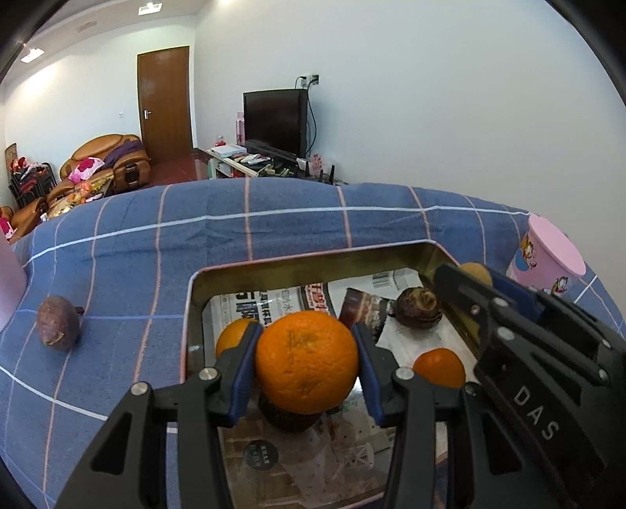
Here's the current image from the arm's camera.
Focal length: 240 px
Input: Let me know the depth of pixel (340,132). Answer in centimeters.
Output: roughly 122.1cm
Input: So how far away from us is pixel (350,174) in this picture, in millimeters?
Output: roughly 1295mm
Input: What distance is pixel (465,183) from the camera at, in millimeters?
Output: roughly 798mm
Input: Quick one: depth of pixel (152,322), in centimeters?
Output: roughly 16.4cm
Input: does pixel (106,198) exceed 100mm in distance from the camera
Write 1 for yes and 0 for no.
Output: 1
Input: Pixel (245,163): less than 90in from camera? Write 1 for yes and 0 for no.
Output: 1
